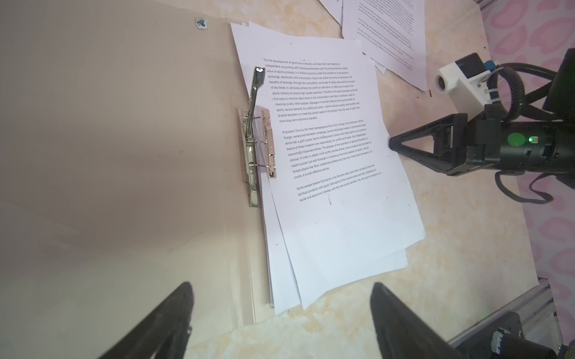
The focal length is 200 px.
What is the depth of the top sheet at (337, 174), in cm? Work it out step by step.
Real size ~ 31.3 cm
Edge pixels: (299, 37), (366, 277)
Apparent size = sqrt((366 - 299)**2 + (277 - 37)**2) = 249 px
Depth = focal length * real size / apparent size = 200 * 31.3 / 249 = 25.1 cm
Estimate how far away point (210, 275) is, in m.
0.19
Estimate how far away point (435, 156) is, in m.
0.27
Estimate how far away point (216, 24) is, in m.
0.23
